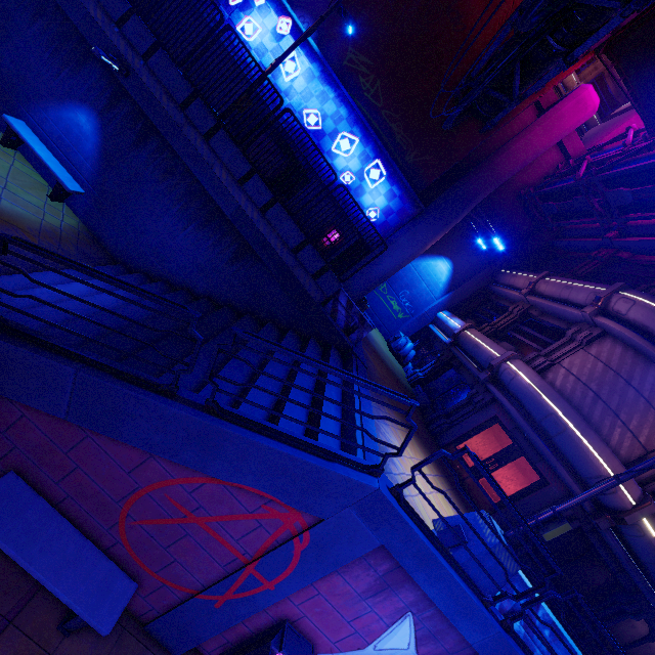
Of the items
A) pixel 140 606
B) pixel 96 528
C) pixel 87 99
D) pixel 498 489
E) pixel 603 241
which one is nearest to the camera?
pixel 498 489

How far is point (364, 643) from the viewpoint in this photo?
5.48m

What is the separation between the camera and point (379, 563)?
199 inches

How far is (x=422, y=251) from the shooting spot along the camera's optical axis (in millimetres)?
15539

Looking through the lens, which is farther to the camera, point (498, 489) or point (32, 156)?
point (32, 156)

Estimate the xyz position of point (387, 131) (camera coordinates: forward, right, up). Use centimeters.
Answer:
(1538, 281, 920)

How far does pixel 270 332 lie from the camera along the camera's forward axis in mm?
9875

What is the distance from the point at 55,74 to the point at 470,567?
15.4 meters

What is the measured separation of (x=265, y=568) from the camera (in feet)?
15.8

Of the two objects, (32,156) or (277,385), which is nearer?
(277,385)

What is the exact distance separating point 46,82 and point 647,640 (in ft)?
93.2

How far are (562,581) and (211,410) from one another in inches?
625

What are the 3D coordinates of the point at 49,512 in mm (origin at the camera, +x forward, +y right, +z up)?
(4578, -3884, -2582)

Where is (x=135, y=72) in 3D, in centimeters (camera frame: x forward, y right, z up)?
(896, -525, 699)

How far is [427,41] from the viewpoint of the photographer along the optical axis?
567 inches

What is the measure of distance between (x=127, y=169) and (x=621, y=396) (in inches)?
686

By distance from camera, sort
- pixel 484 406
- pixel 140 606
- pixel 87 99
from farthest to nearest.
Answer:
1. pixel 484 406
2. pixel 87 99
3. pixel 140 606

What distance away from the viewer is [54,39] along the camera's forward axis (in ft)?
29.3

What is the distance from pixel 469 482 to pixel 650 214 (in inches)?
511

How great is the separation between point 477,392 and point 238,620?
475 inches

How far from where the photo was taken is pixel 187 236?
33.0 ft

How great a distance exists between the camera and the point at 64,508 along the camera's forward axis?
481 cm

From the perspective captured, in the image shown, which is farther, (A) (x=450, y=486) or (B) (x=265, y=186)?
(A) (x=450, y=486)
